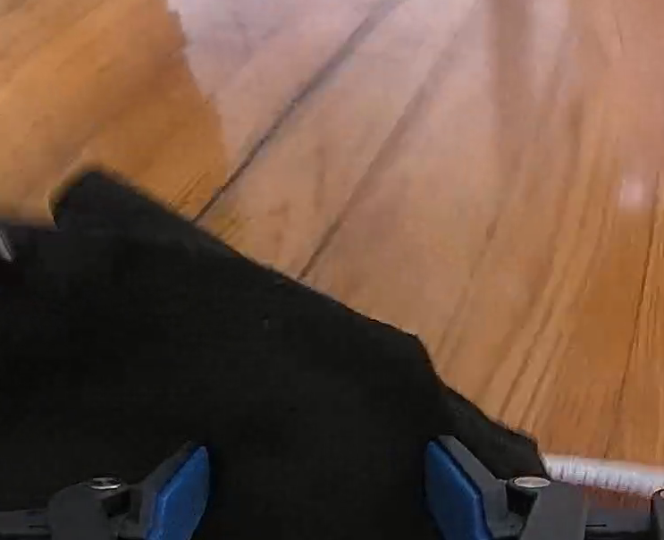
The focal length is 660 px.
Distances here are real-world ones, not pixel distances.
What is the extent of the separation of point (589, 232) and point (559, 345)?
66 mm

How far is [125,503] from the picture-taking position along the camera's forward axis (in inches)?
3.83

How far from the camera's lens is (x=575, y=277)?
27.0 centimetres

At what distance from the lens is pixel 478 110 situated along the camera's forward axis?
36.8 cm

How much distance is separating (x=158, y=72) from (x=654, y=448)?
43.3 cm

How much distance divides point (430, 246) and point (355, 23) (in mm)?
252

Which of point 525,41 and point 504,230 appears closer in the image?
point 504,230

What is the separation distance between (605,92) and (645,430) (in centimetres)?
22.2

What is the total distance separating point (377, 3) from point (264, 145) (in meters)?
0.194

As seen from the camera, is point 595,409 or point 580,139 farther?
point 580,139

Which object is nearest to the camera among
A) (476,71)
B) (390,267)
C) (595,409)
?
(595,409)

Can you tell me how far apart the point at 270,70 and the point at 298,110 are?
67 mm

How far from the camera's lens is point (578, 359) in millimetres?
241

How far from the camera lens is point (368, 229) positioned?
31.5 centimetres

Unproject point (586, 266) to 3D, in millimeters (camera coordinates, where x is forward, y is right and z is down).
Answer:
(273, 109, -2)

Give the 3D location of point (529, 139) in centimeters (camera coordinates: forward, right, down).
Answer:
(34.0, 10.4, -6.9)

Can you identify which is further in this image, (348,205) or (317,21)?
(317,21)

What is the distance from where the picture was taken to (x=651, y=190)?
0.971 ft

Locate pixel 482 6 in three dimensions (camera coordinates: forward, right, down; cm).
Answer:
(46.4, 11.2, -19.7)

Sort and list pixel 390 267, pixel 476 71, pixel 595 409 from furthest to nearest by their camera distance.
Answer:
pixel 476 71, pixel 390 267, pixel 595 409

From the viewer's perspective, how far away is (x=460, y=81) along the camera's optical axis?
393 mm

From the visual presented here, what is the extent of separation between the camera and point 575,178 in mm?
312

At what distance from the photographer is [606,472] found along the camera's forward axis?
0.204 metres
